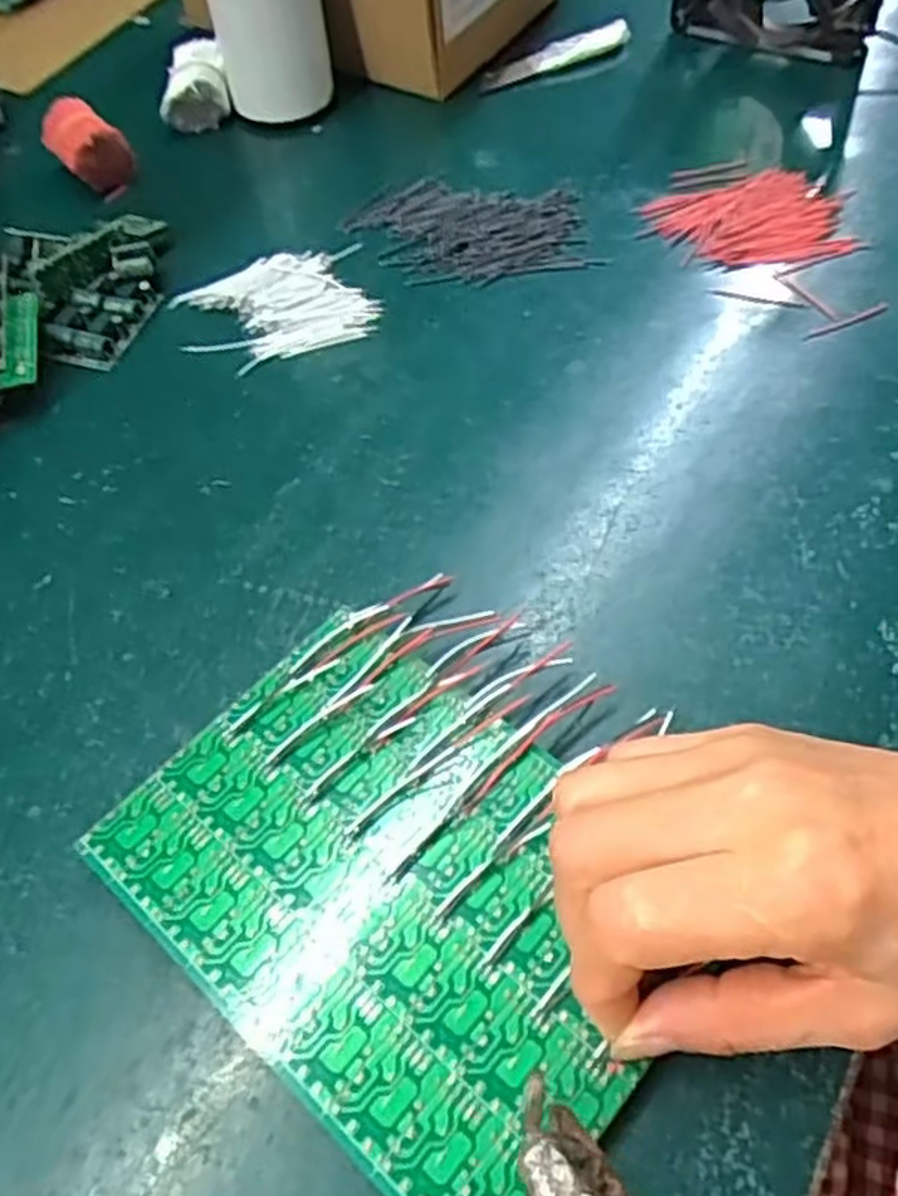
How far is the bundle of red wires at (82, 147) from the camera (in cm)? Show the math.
Edge pixels: (46, 110), (131, 182)
Real span: about 6.3 cm
Apparent span = sqrt((131 - 46)^2 + (182 - 110)^2) = 111 px
Focal length: about 910 px
Depth = focal length * real span / apparent span = 910 * 6.3 / 111 = 51.6 cm
